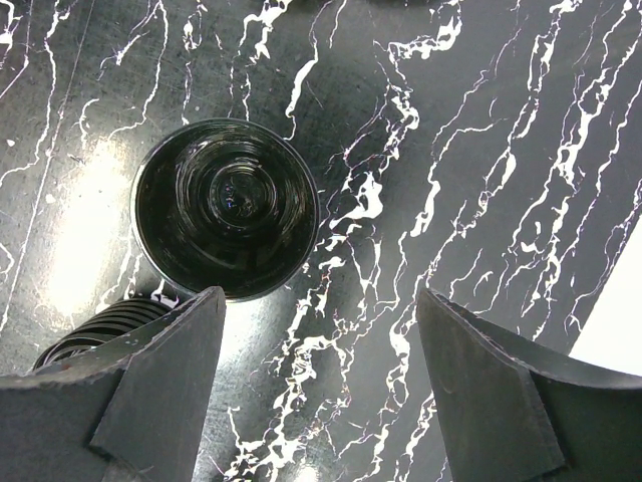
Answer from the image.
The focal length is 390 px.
| depth reading for the surface at (326, 138) (cm) | 32.8 |
| depth to the surface at (357, 172) (cm) | 33.7 |
| line length the surface at (200, 162) to the surface at (227, 174) (cm) | 4.6 |
